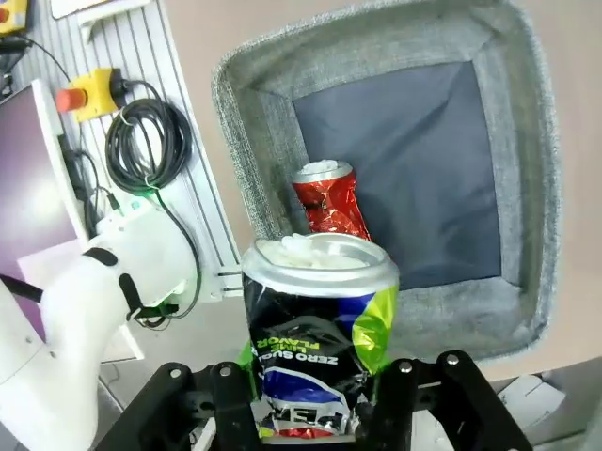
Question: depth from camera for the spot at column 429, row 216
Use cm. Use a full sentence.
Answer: The z-distance from the camera to the spot at column 429, row 216 is 29.1 cm.

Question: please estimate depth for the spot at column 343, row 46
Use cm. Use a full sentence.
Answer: The spot at column 343, row 46 sits 24.5 cm from the camera.

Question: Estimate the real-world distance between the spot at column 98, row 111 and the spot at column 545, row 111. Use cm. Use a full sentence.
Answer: The estimated distance from the spot at column 545, row 111 to the spot at column 98, row 111 is 55.7 cm.

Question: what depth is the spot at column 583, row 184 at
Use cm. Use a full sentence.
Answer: The camera sees the spot at column 583, row 184 at a depth of 24.3 cm.

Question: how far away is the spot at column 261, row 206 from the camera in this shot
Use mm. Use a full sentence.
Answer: The distance from the camera to the spot at column 261, row 206 is 254 mm.

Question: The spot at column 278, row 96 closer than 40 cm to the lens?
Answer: Yes.

